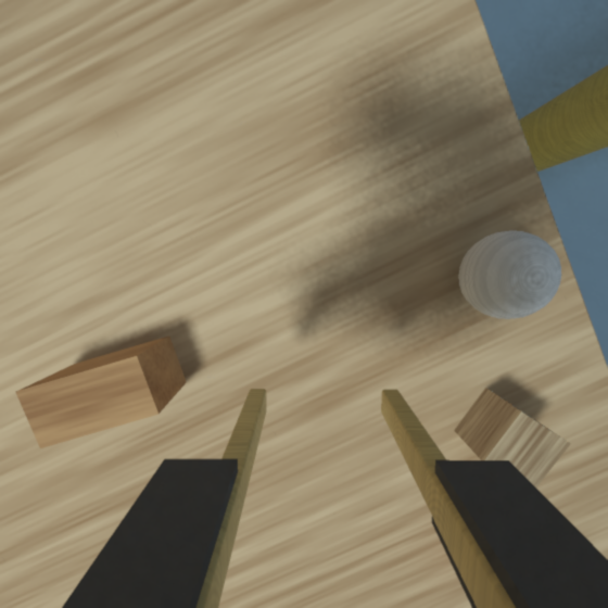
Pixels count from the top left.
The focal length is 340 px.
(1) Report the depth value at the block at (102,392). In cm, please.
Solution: 14.0 cm
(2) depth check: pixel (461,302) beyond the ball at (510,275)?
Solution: yep
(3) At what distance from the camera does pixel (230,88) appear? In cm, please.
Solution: 15.9 cm
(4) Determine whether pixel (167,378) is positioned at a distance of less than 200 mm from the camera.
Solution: yep
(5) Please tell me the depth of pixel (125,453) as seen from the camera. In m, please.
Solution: 0.182 m
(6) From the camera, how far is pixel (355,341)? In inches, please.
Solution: 7.0 in
